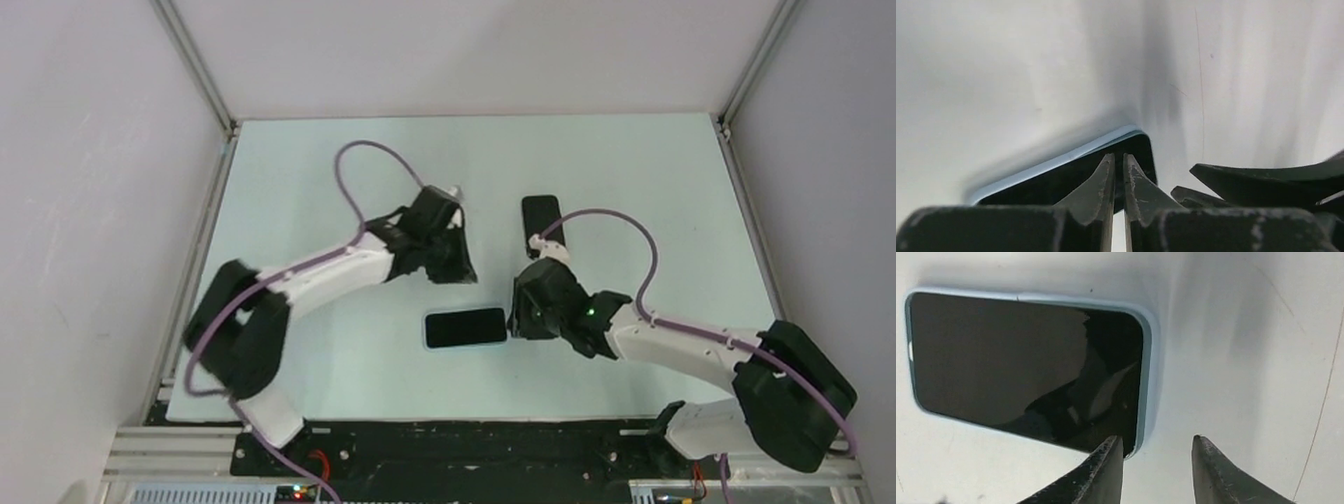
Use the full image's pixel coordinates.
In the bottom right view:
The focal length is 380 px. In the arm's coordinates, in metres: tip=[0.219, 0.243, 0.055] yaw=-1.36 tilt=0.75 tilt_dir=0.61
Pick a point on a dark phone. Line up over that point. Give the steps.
Dark phone: at (992, 366)
Where the gripper would land: (1186, 419)
Error right in the image ≈ -0.106 m
Error up in the image ≈ 0.025 m
Image right, in the arm's axes = (cos(yaw), sin(yaw)) = (cos(-1.36), sin(-1.36)) = (0.209, -0.978)
Image up, in the arm's axes = (-sin(yaw), cos(yaw)) = (0.978, 0.209)
Move = error right × image right + error up × image up = -0.106 × (0.209, -0.978) + 0.025 × (0.978, 0.209) = (0.002, 0.109) m
Goal = tip + move = (0.219, 0.243) + (0.002, 0.109) = (0.221, 0.352) m
Distance to move = √(0.002² + 0.109²) = 0.109 m
Lined up already (within 0.02 m)? 0.109 ≥ 0.02, so no
